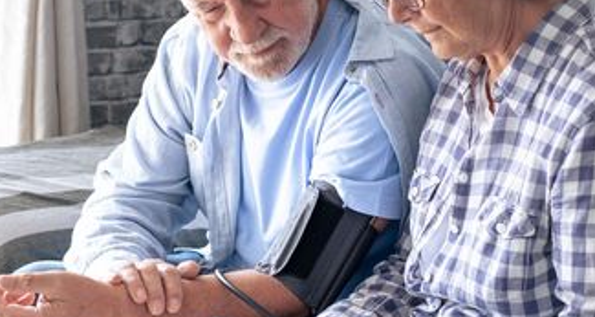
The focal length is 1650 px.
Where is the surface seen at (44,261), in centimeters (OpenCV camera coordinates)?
(-39, 16, 252)

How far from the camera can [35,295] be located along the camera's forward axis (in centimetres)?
208

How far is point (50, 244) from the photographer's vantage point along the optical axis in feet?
8.40

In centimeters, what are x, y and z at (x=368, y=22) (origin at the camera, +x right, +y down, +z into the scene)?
(9, -18, 215)

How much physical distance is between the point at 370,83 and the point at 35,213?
2.58 feet

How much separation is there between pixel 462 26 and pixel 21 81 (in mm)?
1625

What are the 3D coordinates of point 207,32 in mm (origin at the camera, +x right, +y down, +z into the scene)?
(-118, -166, 2160)

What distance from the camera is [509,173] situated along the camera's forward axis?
70.1 inches

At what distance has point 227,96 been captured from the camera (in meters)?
2.24

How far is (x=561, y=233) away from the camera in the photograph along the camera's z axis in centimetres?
169

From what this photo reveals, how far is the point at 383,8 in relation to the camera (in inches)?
87.2

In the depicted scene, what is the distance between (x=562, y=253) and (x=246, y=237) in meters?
0.65

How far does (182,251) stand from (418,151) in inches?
19.5

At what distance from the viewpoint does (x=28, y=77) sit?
3.27 m

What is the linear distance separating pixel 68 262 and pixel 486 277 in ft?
2.42

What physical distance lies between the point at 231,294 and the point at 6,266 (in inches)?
23.1

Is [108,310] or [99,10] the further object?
[99,10]

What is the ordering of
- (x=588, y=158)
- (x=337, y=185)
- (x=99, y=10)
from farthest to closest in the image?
(x=99, y=10) > (x=337, y=185) > (x=588, y=158)

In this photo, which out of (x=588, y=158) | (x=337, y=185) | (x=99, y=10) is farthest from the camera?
(x=99, y=10)

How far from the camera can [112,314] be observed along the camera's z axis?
6.71ft

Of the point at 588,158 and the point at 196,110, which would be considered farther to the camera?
the point at 196,110

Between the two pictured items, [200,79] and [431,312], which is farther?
[200,79]

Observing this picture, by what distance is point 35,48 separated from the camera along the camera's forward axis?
3270 mm
